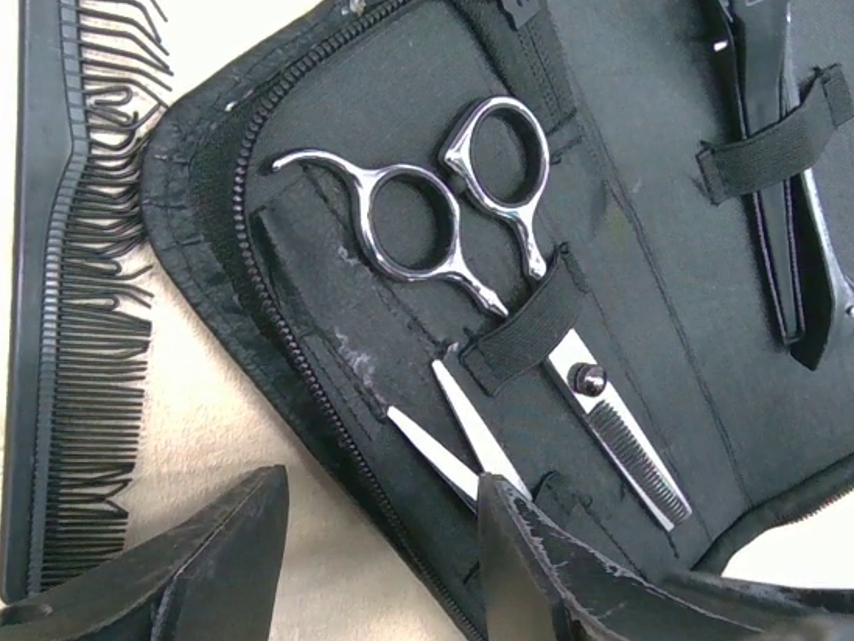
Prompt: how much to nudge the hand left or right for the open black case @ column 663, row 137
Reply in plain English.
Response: Estimate: 2.9 inches right.

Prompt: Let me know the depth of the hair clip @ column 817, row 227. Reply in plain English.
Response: I'd say 7.1 inches.

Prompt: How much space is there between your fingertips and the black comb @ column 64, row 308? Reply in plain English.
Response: About 2.9 inches.

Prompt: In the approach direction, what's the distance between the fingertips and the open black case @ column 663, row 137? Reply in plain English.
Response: About 3.3 inches, forward only.

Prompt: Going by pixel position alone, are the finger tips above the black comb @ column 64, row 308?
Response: No.

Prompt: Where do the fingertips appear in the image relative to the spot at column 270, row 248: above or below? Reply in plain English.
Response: In the image, the fingertips are below the spot at column 270, row 248.

